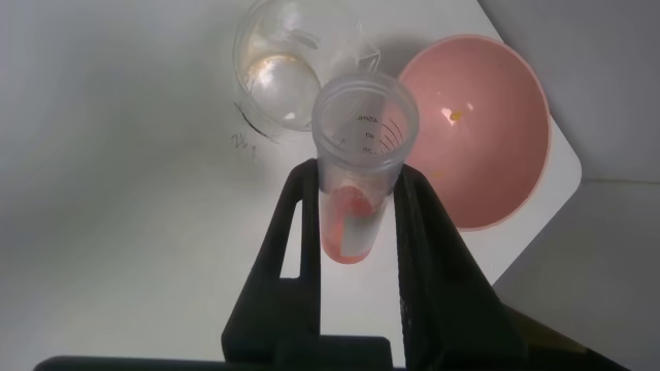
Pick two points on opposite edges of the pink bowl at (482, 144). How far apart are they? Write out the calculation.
Physical span ≈ 14.8 cm
Opposite edges: (470, 35), (484, 227)
Span in the image = √((484 - 470)² + (227 - 35)²) = 193 px
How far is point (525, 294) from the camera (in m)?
0.69
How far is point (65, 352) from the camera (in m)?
0.26
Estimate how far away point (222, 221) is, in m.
0.28
